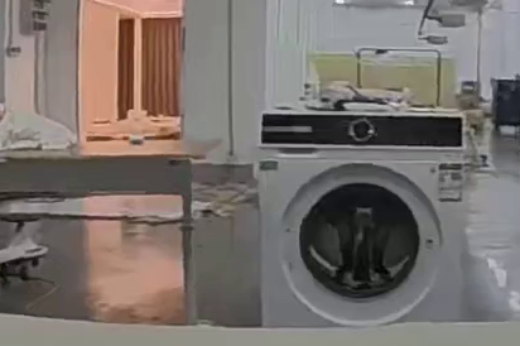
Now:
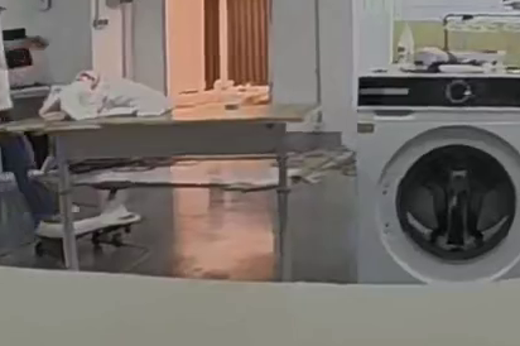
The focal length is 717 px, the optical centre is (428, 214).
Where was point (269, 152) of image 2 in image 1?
[177, 186]
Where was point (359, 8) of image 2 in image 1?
[272, 40]
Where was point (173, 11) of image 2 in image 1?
[86, 40]
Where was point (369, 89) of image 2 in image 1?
[273, 126]
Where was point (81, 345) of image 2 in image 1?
out of view
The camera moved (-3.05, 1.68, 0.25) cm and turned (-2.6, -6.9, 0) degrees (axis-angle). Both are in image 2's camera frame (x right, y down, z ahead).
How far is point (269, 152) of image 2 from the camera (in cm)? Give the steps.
Same point in image 1: (177, 186)
Lens distortion: too large to triangulate
Estimated depth ≈ 214.4 cm
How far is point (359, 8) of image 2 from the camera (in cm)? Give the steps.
Same point in image 1: (272, 40)
Lens distortion: too large to triangulate
Estimated depth ≈ 690.1 cm
